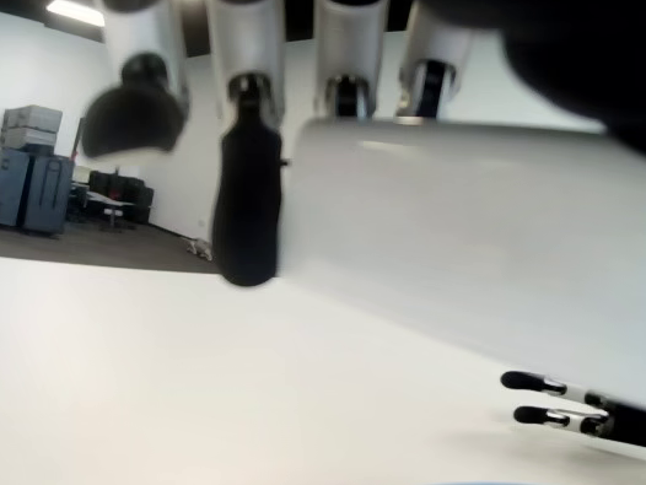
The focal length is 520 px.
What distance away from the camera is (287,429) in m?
0.265

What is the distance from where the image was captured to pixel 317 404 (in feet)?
1.021

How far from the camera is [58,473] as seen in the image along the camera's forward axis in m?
0.161

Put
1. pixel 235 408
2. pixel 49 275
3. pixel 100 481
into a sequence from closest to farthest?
pixel 100 481 → pixel 235 408 → pixel 49 275

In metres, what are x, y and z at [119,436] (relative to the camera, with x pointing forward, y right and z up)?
(0.209, -0.093, -0.090)

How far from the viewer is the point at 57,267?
0.515 meters

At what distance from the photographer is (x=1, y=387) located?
0.212 m

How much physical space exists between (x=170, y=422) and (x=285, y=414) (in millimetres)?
72

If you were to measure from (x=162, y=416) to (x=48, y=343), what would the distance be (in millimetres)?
113

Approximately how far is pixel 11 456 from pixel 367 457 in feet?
0.570

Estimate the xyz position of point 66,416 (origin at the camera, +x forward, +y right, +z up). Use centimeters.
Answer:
(21.1, -12.3, -8.5)

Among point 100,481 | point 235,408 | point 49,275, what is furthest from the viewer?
point 49,275

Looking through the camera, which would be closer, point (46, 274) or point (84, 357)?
point (84, 357)

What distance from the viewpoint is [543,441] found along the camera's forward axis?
0.309m

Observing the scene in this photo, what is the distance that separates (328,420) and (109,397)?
127 mm

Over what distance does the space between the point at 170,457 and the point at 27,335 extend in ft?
0.529

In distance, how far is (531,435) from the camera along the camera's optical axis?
1.054ft

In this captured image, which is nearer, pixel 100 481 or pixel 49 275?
pixel 100 481

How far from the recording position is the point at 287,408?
29.6 centimetres

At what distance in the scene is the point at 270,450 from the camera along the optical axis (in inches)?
9.27

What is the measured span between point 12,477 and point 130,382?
0.132 metres

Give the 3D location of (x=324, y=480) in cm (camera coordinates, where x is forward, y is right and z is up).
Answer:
(21.4, 0.1, -10.8)
